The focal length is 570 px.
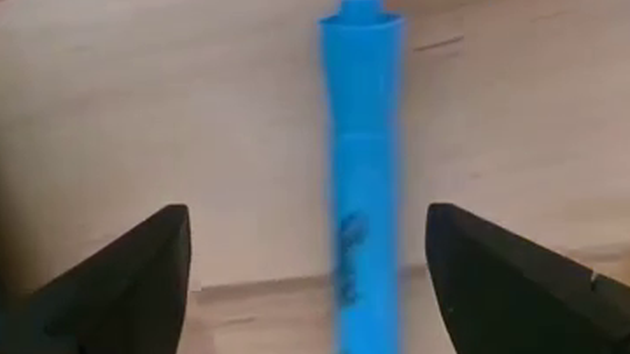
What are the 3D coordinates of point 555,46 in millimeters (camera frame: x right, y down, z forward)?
(53, -29, 129)

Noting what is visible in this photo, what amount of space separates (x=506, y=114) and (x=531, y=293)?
6.9 centimetres

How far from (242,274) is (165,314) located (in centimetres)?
7.7

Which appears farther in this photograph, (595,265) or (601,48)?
(595,265)

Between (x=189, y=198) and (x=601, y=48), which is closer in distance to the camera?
(x=601, y=48)

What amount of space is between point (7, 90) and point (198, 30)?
5.9cm

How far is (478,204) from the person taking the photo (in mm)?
147

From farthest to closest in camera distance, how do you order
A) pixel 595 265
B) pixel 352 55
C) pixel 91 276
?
pixel 595 265 > pixel 352 55 > pixel 91 276

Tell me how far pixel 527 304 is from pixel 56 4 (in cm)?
12.5

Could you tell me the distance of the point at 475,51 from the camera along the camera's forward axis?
131 millimetres

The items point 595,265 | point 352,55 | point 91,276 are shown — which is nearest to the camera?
point 91,276

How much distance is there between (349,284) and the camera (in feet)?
0.47

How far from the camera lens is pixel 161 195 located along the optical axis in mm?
156

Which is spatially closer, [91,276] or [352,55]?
[91,276]

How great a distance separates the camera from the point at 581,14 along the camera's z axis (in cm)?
12.6

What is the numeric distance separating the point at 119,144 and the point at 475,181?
3.67 inches

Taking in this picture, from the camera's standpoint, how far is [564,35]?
0.13 metres

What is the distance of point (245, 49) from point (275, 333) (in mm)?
85

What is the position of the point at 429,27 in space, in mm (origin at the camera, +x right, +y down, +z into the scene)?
(26, -34, 130)

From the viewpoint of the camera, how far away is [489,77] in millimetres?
133

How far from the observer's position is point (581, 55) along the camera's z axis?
0.13 meters

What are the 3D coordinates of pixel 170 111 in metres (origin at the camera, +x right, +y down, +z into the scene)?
(-0.038, -0.017, 0.145)

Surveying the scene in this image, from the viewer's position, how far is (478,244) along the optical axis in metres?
0.09
